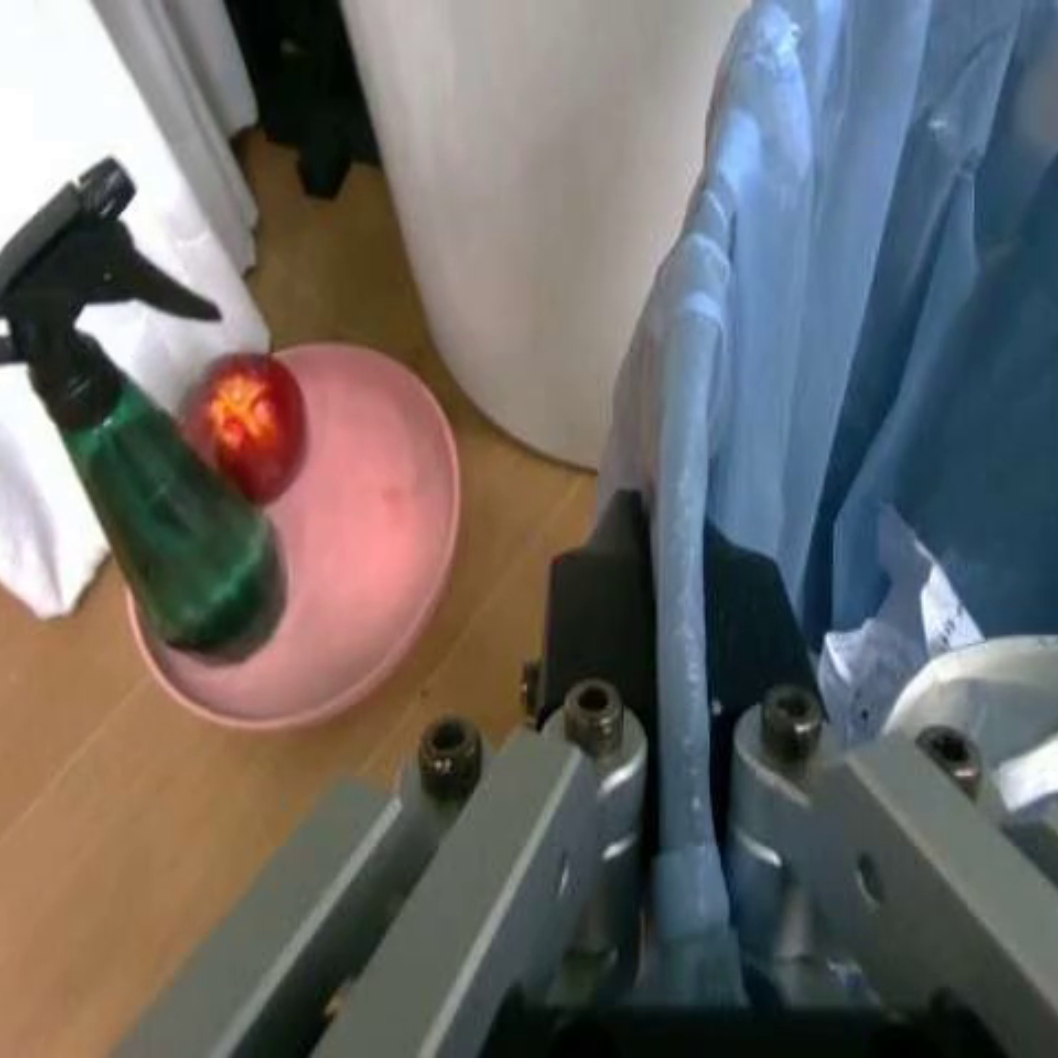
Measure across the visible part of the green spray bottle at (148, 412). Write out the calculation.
Physical size ≈ 19.9 cm
Edges: (6, 245), (283, 571)
Size in the image = √((283 − 6)² + (571 − 245)²) = 428 px
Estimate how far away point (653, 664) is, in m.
0.102
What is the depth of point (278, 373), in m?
0.439
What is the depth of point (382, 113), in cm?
38.3
